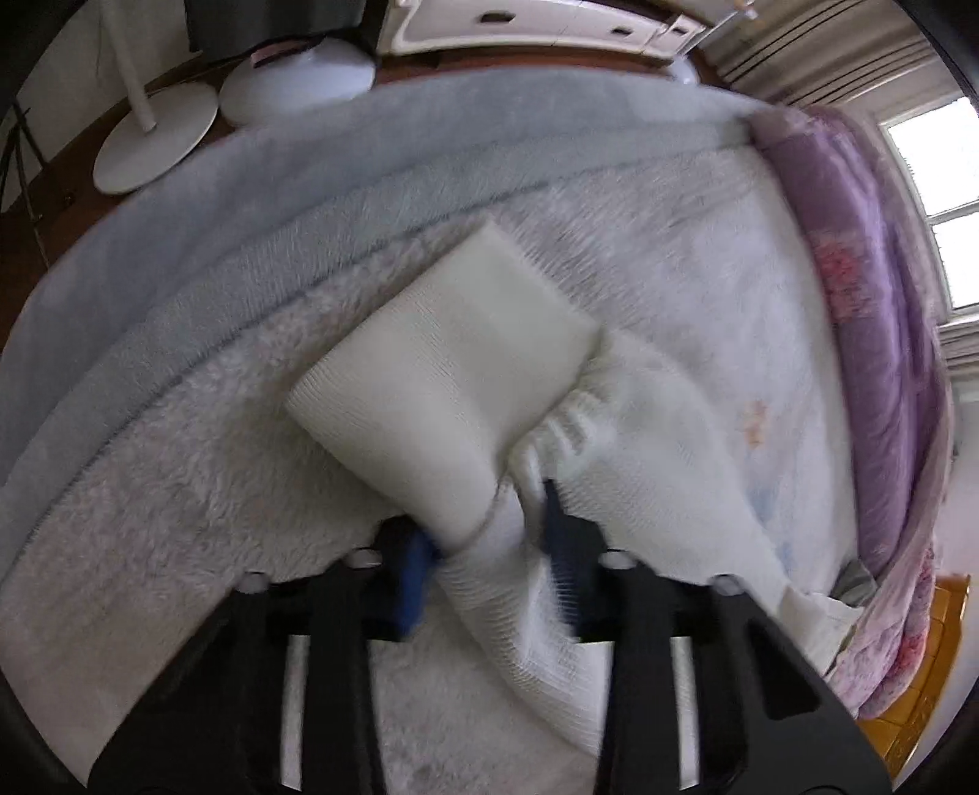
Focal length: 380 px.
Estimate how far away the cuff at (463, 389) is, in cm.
12.5
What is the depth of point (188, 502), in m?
0.102
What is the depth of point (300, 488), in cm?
11.7
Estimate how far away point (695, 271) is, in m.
0.190
